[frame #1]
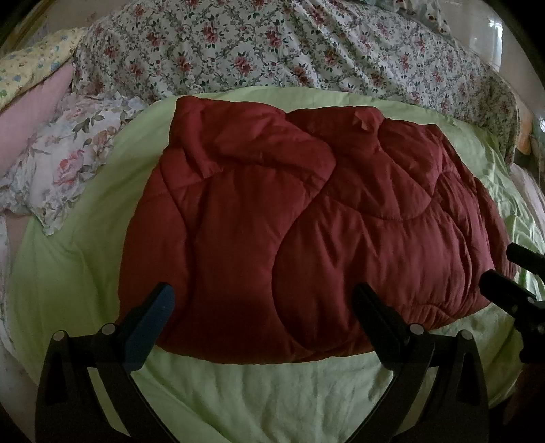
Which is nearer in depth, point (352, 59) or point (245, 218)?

point (245, 218)

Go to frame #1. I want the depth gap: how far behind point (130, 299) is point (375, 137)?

7.0 centimeters

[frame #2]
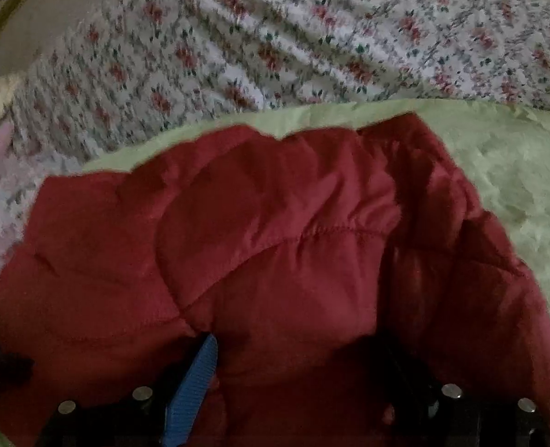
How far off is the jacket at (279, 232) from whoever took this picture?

13.5 centimeters

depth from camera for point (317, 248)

12.7 centimeters

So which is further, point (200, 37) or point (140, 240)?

point (200, 37)

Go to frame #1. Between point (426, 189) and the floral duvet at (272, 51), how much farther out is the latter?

20.2 centimeters

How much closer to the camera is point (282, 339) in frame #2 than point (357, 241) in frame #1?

3.3 centimeters

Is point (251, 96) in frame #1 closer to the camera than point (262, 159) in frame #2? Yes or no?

no

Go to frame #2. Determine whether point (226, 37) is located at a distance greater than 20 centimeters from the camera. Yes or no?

yes

